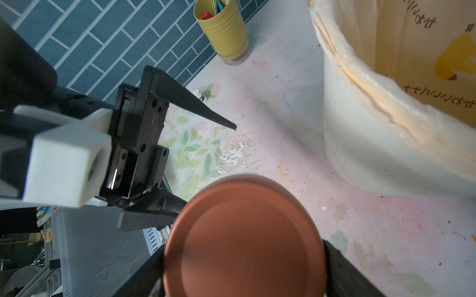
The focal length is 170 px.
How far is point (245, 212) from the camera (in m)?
0.077
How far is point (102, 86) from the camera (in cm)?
52.0
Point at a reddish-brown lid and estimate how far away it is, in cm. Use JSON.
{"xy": [243, 246], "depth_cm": 7.6}
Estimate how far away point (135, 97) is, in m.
0.134
